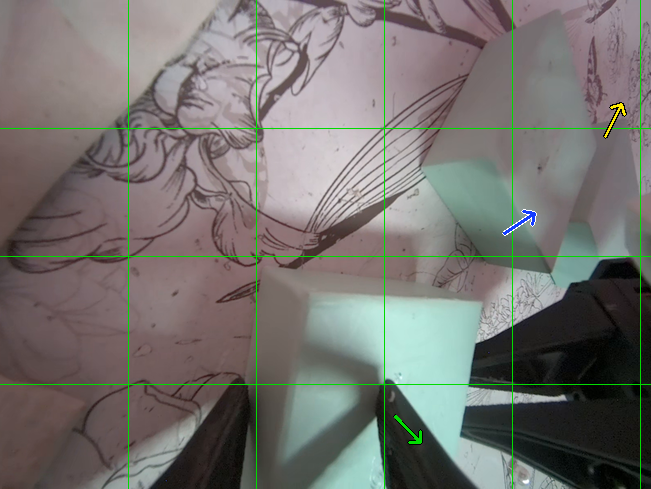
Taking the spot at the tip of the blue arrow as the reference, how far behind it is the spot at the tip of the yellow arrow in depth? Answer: about 17.0 centimetres
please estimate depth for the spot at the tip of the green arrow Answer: about 6.8 centimetres
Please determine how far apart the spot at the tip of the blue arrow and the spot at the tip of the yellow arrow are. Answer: about 30.6 centimetres
